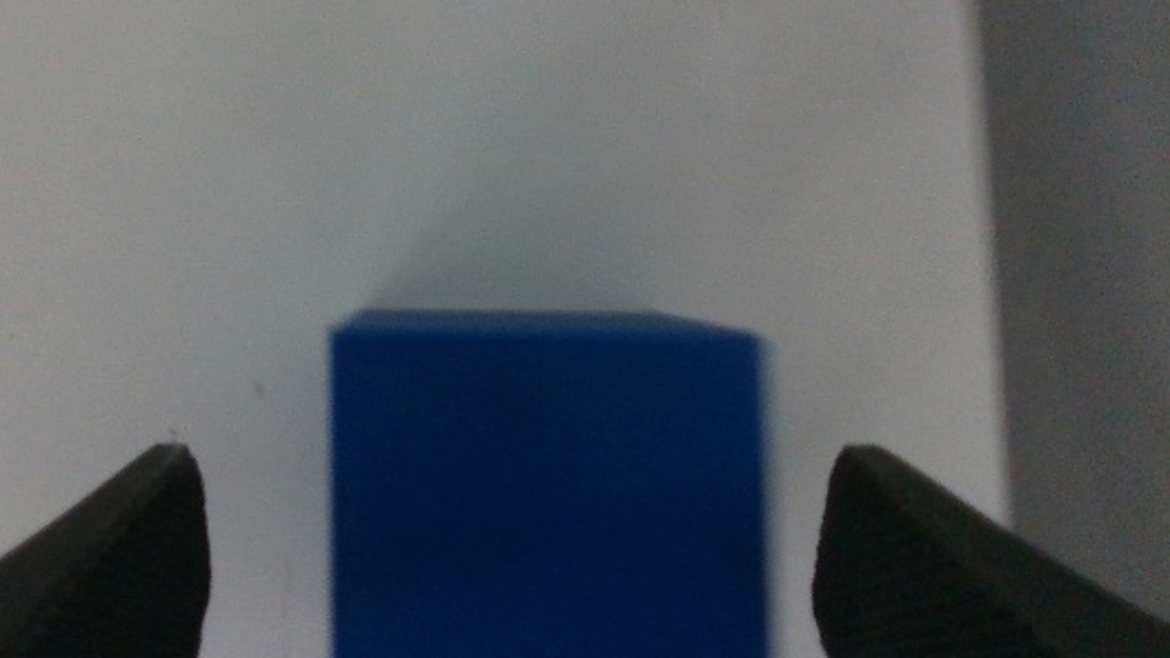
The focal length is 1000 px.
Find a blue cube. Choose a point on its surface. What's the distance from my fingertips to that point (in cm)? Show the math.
Where the fingertips would meet: at (514, 523), depth ≈ 11.9 cm
Blue cube: at (550, 487), depth ≈ 12.0 cm
Forward = object depth − fingertip depth = 12.0 − 11.9 = 0.1 cm
Right of the fingertips ≈ 0.4 cm
Down from the fingertips ≈ -0.4 cm
Distance = √(forward² + right² + down²) = √(0.1² + 0.4² + (-0.4)²) = 0.6 cm
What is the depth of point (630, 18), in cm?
17.2
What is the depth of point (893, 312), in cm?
17.2
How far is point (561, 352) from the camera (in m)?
0.120
